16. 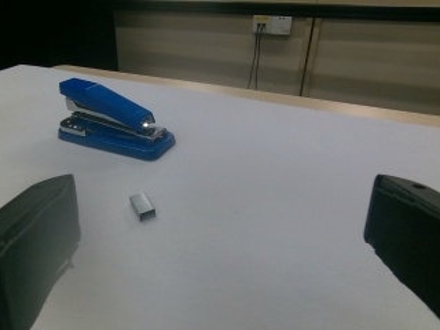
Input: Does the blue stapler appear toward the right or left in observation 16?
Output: Left.
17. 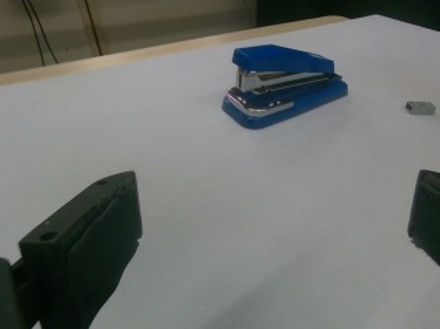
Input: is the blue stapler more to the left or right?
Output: Right.
